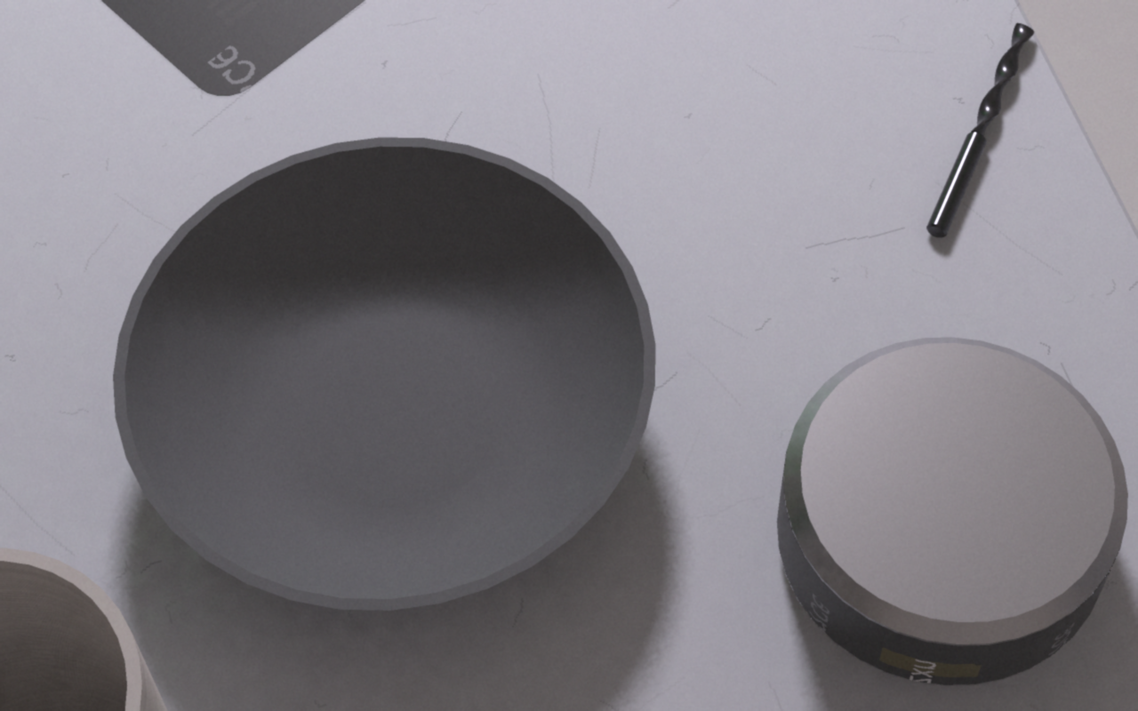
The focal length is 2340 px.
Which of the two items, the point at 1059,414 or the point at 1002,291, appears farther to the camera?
the point at 1002,291

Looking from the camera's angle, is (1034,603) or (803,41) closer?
(1034,603)

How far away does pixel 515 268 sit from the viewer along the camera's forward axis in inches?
25.07

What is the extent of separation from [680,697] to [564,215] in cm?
13.2

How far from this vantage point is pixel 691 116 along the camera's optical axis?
2.215ft

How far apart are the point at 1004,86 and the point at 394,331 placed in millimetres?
190

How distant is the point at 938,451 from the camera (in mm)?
581

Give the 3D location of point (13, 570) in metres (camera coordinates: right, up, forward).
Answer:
(-0.118, -0.046, 0.498)

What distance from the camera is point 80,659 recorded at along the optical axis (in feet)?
1.767

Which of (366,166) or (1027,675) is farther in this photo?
(366,166)

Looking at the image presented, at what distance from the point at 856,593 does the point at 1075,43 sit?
3.249 ft

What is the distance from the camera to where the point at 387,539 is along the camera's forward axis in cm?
60.6

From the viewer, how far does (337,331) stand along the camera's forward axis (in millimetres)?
637

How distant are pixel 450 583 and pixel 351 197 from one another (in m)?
0.120

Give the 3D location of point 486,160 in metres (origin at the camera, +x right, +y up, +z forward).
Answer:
(-0.022, 0.052, 0.630)

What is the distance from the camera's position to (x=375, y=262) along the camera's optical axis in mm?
643

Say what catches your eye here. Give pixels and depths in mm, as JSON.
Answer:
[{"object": "can", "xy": [949, 510], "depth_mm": 573}]

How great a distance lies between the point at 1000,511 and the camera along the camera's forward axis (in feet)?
1.879
